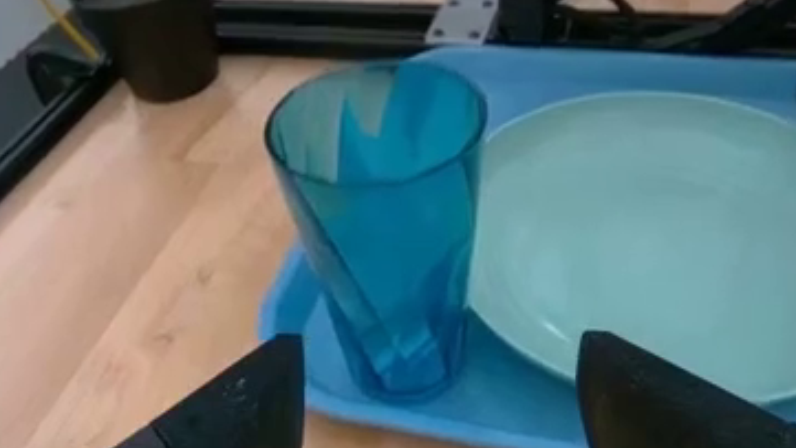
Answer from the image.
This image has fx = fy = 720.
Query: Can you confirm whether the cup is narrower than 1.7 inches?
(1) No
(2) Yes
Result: 1
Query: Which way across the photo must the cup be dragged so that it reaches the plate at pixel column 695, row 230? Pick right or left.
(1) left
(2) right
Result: 2
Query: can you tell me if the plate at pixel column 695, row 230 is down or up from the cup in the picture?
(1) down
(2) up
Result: 1
